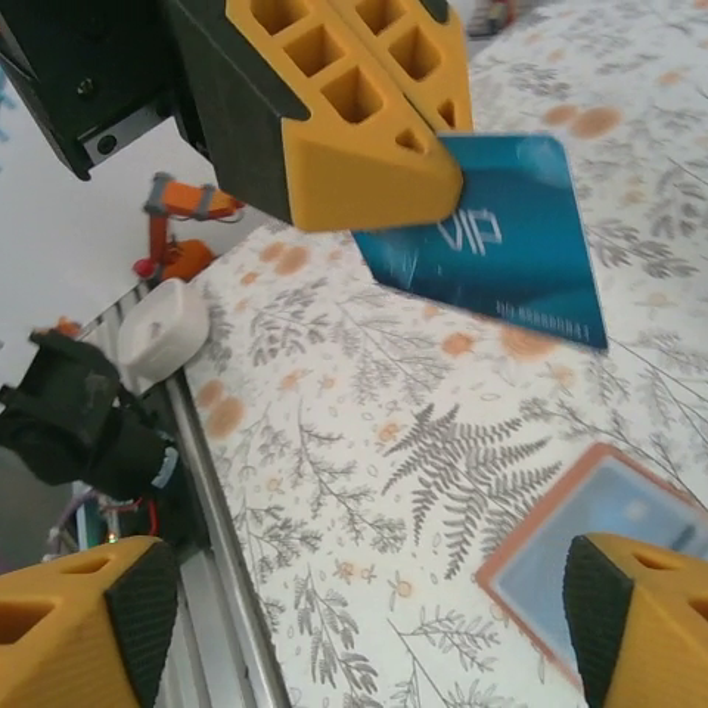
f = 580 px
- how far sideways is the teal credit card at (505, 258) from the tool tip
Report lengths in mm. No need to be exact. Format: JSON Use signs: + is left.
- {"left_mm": -31}
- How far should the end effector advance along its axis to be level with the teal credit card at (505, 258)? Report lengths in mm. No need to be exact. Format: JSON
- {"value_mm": 61}
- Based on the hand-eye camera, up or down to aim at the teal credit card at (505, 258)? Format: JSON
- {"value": "up"}
